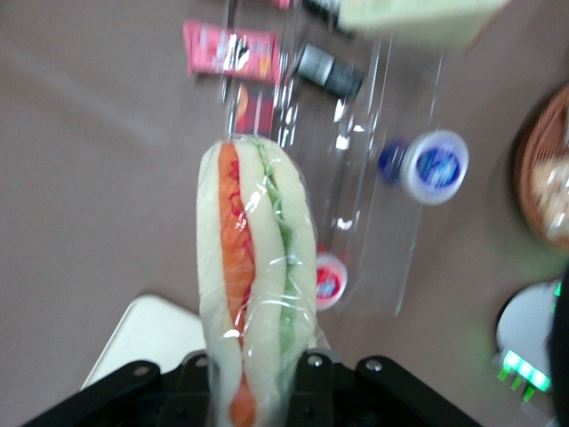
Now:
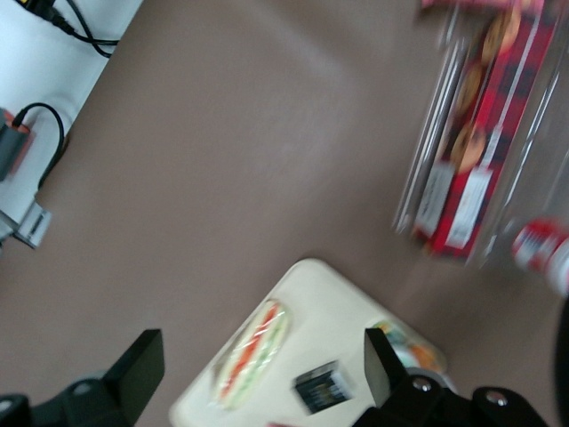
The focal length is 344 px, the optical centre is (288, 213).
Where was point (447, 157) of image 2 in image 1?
hidden
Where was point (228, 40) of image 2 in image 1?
[21, 105]
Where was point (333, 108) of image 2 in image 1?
[139, 160]
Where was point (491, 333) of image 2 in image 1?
hidden
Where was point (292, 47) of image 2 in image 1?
[88, 109]
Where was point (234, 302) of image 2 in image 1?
[80, 348]
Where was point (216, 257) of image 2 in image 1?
[53, 309]
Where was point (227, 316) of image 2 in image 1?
[75, 362]
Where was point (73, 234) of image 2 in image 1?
out of view
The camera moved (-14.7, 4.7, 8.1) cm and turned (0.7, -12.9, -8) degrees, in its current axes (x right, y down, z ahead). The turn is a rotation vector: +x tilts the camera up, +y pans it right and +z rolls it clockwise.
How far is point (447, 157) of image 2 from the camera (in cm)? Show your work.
Same point in image 1: hidden, so can't triangulate
Estimated depth ≈ 37.5 cm
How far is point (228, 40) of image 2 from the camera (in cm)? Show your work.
Same point in image 1: (21, 105)
Lens distortion: small
Corrected for the turn = (21, 105) rotated by (-0.7, 12.9, 8) degrees = (143, 96)
Shift in x = 143 − 228 = -85 px
Pixels from centre = 143 − 288 = -145 px
Depth = (focal length × move right − pixels from centre × move ahead) / shift = (344 × (-14.7) − (-145) × 8.1) / (-85) = (-5056.8 − (-1174.5)) / (-85) = -3882.3 / (-85) = 45.7 cm
